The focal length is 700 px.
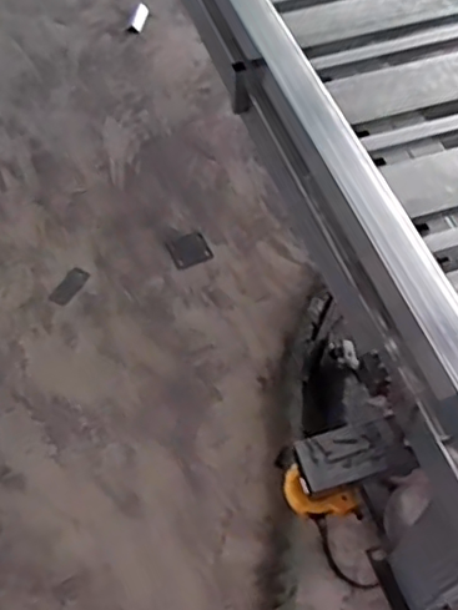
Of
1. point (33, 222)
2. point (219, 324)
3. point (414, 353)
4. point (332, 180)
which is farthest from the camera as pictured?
point (33, 222)

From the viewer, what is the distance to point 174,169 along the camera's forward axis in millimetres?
2069

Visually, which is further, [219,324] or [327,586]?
[219,324]

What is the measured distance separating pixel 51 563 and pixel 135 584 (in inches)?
6.75

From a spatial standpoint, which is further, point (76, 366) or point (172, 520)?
point (76, 366)

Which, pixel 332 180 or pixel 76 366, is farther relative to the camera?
pixel 76 366

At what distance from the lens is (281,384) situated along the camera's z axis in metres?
1.620

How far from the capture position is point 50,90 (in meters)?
2.292

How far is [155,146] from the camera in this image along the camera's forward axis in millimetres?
2155

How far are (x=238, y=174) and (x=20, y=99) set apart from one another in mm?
821

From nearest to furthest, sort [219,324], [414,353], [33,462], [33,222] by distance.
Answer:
[414,353], [33,462], [219,324], [33,222]

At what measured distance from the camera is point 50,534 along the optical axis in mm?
1422

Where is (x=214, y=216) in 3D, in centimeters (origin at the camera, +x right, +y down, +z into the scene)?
(-4.2, -24.5, 193.1)

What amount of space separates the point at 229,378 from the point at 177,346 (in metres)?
0.149

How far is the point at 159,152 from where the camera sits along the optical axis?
83.83 inches

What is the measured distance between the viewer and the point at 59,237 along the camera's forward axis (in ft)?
6.318

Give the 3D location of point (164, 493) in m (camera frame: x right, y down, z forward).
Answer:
(-0.138, 0.398, 1.503)

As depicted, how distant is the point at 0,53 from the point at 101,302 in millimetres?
1159

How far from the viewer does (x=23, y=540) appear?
4.649 feet

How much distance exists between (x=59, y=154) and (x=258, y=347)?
91.7 cm

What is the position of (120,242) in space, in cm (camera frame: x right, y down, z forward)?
(-29.6, -17.1, 190.4)

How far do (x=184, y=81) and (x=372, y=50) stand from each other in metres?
1.323

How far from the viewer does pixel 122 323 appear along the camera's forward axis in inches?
68.50
